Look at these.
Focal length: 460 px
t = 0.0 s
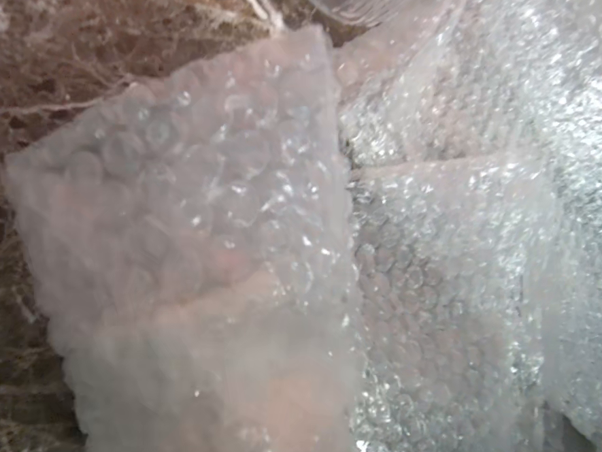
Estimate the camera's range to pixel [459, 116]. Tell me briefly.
0.256m, roughly.
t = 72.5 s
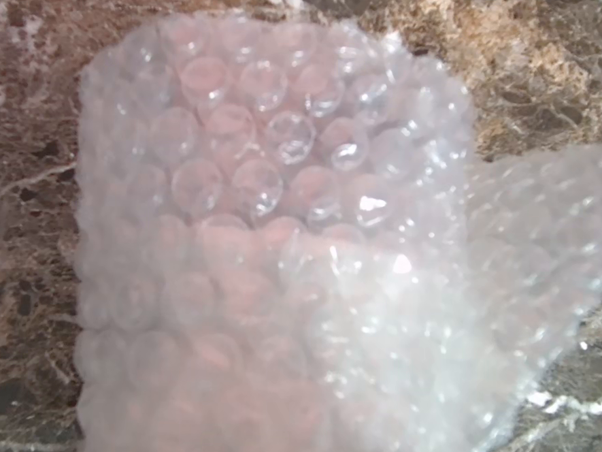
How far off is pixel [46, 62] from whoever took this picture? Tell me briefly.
Estimated at 0.139m.
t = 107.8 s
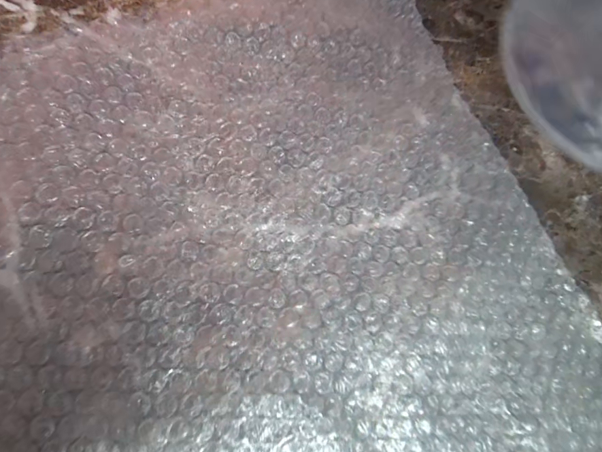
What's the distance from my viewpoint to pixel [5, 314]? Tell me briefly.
About 0.178m.
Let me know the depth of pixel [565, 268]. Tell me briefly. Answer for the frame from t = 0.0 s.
Its depth is about 0.292m.
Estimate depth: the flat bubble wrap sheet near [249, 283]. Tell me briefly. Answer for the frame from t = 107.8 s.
Its depth is about 0.220m.
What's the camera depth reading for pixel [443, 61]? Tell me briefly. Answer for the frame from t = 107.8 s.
I'd say 0.313m.
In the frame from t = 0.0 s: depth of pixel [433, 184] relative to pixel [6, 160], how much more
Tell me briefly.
About 0.110m.
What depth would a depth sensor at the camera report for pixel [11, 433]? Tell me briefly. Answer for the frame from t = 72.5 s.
The camera is 0.125m from pixel [11, 433].
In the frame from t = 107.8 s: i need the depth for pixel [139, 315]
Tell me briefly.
Looks like 0.197m.
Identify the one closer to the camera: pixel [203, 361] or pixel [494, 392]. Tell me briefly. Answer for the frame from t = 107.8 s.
pixel [203, 361]
